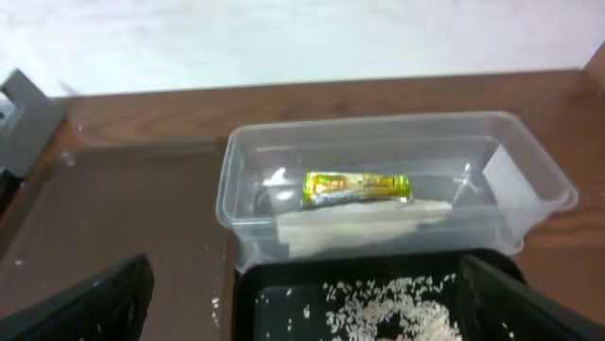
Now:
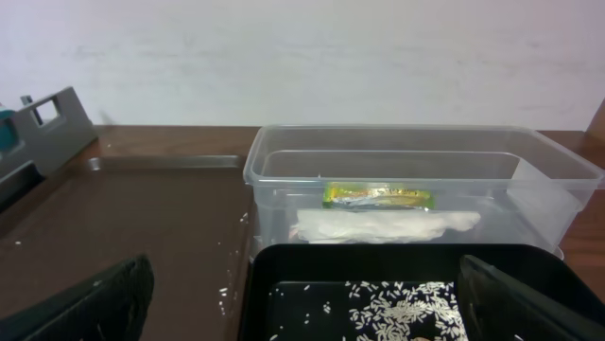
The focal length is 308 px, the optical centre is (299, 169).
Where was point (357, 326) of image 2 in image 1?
[333, 329]
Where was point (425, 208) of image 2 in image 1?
[402, 198]
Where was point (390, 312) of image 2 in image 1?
[362, 313]
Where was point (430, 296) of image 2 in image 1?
[398, 294]
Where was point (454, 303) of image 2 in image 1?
[418, 300]
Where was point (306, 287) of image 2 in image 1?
[288, 292]
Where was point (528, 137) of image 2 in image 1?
[510, 126]
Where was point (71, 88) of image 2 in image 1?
[18, 71]
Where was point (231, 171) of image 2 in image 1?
[208, 157]
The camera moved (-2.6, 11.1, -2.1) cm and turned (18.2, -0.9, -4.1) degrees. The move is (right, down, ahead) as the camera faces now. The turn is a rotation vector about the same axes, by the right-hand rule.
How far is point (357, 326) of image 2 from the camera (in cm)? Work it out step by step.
Same point in image 1: (333, 329)
Lens distortion: small
Corrected for the turn = (333, 329) rotated by (-18.2, 0.9, 4.1) degrees = (329, 488)
Disparity in y = 488 - 326 = 162 px
Pixels from centre = 488 - 169 = 319 px
Depth = (focal length * move down - pixels from centre * move ahead) / disparity = (308 * 11.1 - 319 * (-2.1)) / 162 = (3418.8 - (-669.9)) / 162 = 4088.7 / 162 = 25.2 cm
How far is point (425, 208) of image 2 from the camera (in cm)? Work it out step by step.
Same point in image 1: (402, 198)
Lens distortion: small
Corrected for the turn = (402, 198) rotated by (-18.2, 0.9, 4.1) degrees = (411, 312)
Disparity in y = 312 - 208 = 104 px
Pixels from centre = 312 - 169 = 143 px
Depth = (focal length * move down - pixels from centre * move ahead) / disparity = (308 * 11.1 - 143 * (-2.1)) / 104 = (3418.8 - (-300.3)) / 104 = 3719.1 / 104 = 35.8 cm
